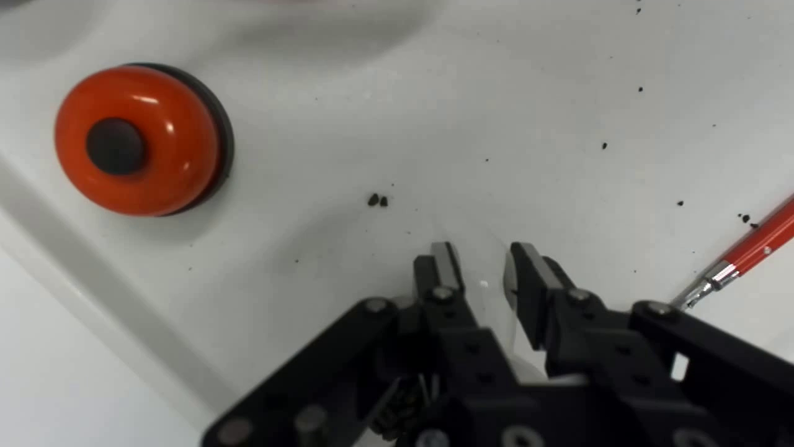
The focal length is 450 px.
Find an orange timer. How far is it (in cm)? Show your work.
Position in the image: (139, 139)
Edges: (144, 63), (144, 215)
Size in pixels = 215 - 63 = 152 px
True size ≈ 6.5 cm
Depth = focal length · true size / size in pixels = 450 · 6.5 / 152 = 19.2 cm
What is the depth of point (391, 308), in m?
0.120
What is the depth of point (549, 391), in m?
0.095
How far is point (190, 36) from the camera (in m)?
0.217
